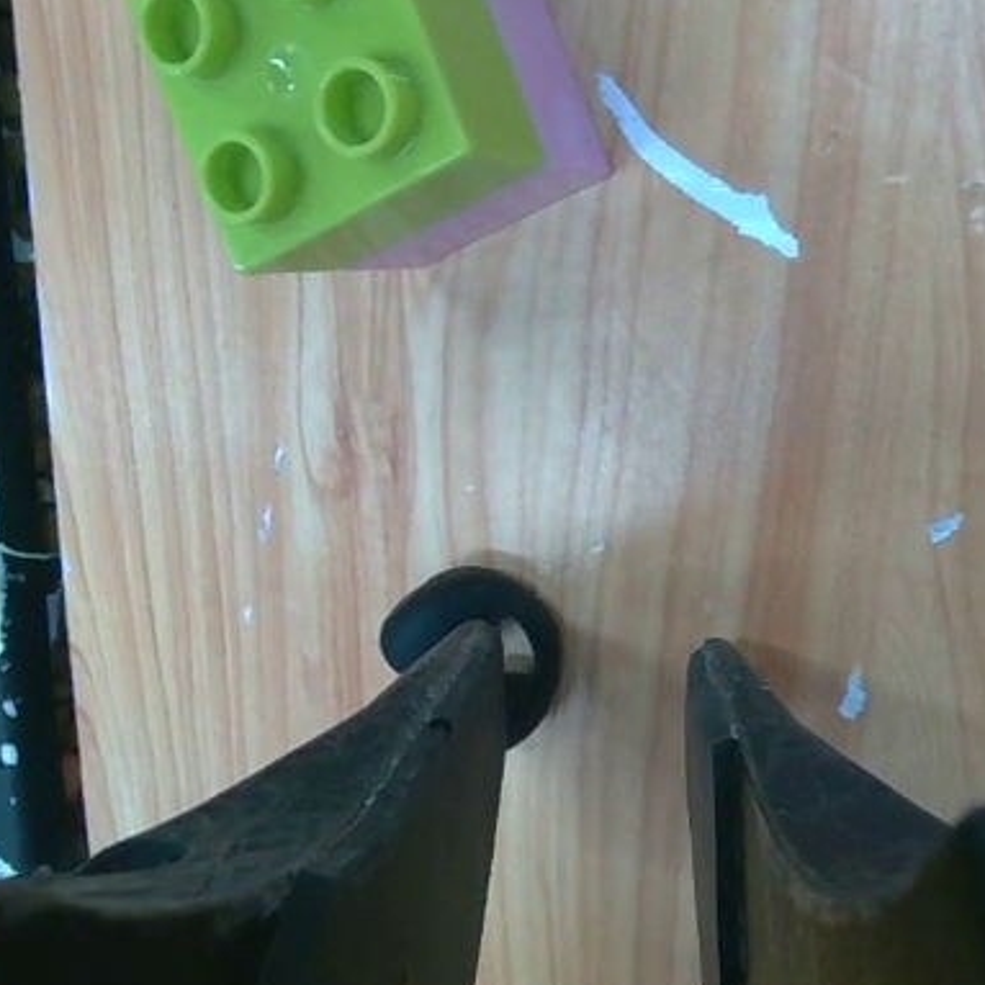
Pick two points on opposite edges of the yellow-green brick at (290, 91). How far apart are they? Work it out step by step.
Real size ≈ 3.5 cm
Edges: (181, 135), (489, 12)
Apparent size = √((489 − 181)² + (135 − 12)²) = 332 px
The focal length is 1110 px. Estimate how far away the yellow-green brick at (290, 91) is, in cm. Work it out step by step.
Distance from the camera = focal length × real size ÷ apparent size = 1110 × 3.5 ÷ 332 = 11.7 cm
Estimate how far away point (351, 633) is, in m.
0.17
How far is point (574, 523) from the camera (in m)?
0.15
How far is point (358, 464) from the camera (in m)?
0.17
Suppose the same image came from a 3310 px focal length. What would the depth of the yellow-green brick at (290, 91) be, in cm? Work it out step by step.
Distance from the camera = focal length × real size ÷ apparent size = 3310 × 3.5 ÷ 332 = 34.9 cm
